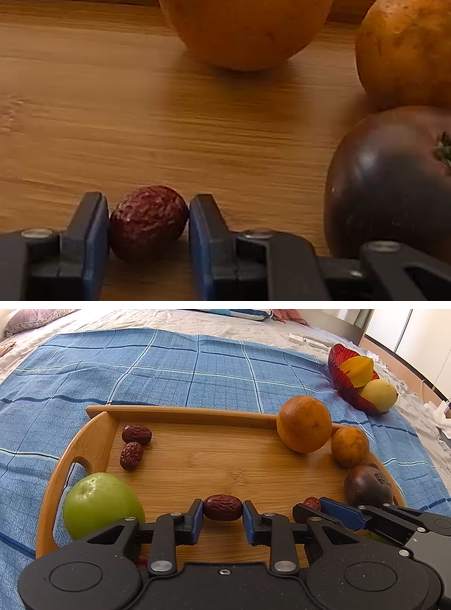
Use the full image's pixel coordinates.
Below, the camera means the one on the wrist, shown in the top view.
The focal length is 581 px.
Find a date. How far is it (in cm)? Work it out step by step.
Pixel: (148, 222)
Endpoints: (115, 257), (175, 189)
Size in pixels = sqrt((175 - 115)^2 + (257 - 189)^2) = 91 px
Real size: about 2.4 cm
Depth = focal length * real size / size in pixels = 581 * 2.4 / 91 = 15.3 cm
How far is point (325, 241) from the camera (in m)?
0.17
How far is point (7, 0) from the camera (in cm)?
26.7
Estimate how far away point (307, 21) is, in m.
0.20
